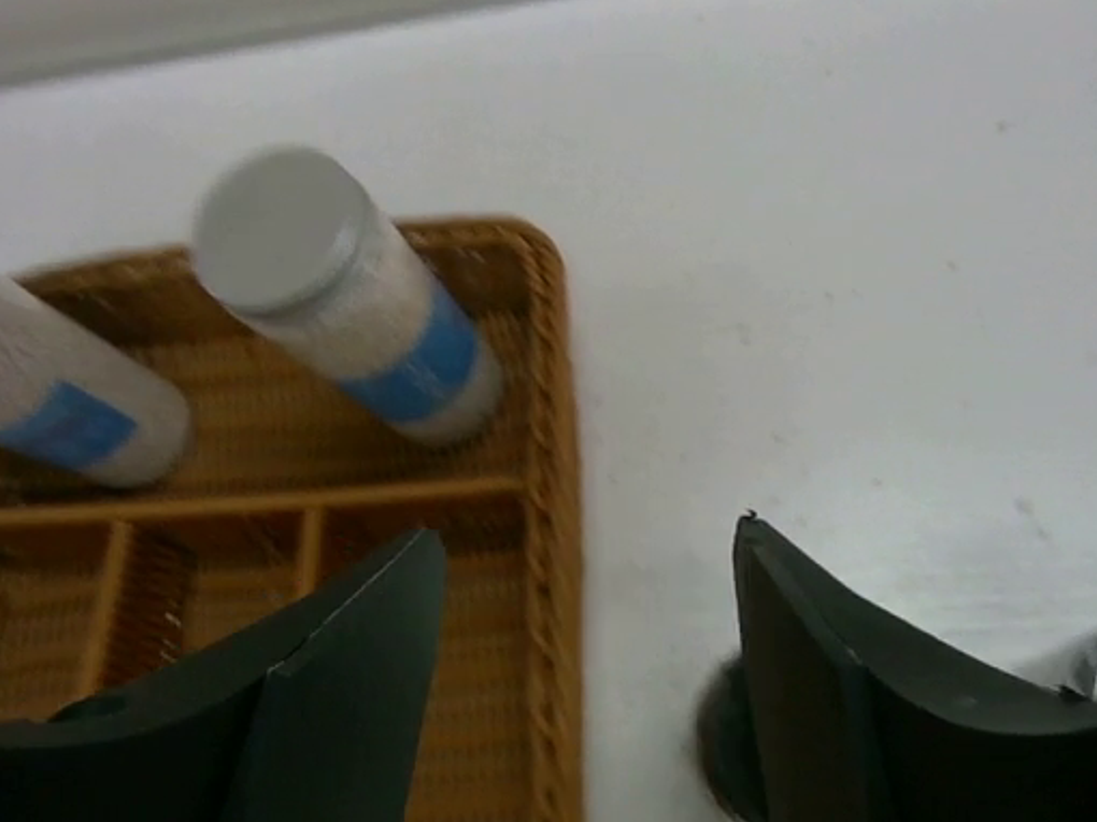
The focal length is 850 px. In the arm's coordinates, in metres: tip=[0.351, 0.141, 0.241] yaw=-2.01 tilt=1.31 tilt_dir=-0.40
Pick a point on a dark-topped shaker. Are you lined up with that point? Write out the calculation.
Dark-topped shaker: pixel (723, 745)
Going straight down, the gripper lands at: (688, 706)
Error right in the image: about 0.018 m
Error up in the image: about -0.024 m
Image right, in the arm's axes = (cos(yaw), sin(yaw)) = (cos(-2.01), sin(-2.01)) = (-0.425, -0.905)
Image up, in the arm's axes = (-sin(yaw), cos(yaw)) = (0.905, -0.425)
Move = error right * image right + error up * image up = 0.018 * (-0.425, -0.905) + (-0.024) * (0.905, -0.425) = (-0.029, -0.006) m
Target = tip + move = (0.351, 0.141) + (-0.029, -0.006) = (0.322, 0.135) m
Length of the move = sqrt((-0.029)^2 + (-0.006)^2) = 0.030 m
Lined up (within 0.02 m)? 0.030 >= 0.02, so no
